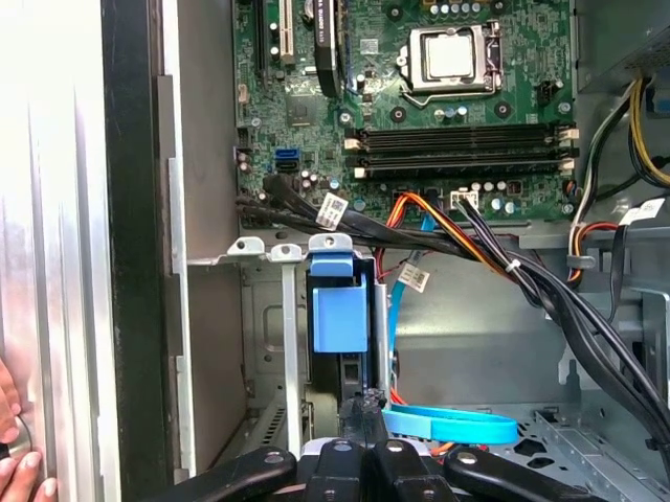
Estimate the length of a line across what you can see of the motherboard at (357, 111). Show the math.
True span ≈ 24.3 cm
Opposite edges: (237, 111), (572, 111)
Apparent span = 572 − 237 = 335 px
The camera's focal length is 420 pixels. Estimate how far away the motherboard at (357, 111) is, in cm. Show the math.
Distance from the camera = focal length × true span ÷ apparent span = 420 × 24.3 ÷ 335 = 30.5 cm
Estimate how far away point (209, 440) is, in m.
0.23
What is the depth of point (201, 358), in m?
0.23
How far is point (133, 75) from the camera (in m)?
0.15
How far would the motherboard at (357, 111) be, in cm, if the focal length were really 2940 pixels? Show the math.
Distance from the camera = focal length × true span ÷ apparent span = 2940 × 24.3 ÷ 335 = 213.3 cm
